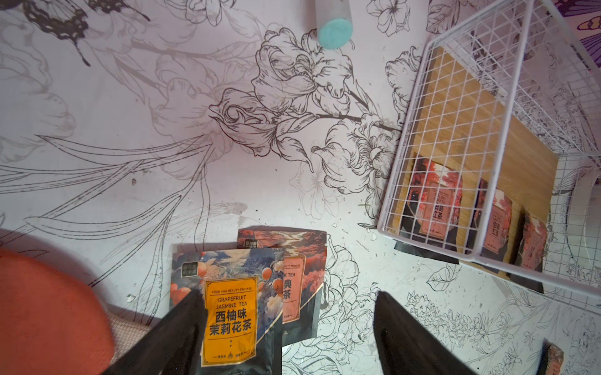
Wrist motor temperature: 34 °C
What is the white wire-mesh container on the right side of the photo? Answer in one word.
Basket
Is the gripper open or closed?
Open
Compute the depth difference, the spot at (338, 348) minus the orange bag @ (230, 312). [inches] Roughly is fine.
2 inches
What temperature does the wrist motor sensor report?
34 °C
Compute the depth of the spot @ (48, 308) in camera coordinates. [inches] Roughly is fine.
5 inches
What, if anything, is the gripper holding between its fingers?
Nothing
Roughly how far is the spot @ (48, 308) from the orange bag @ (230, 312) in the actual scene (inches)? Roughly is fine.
4 inches
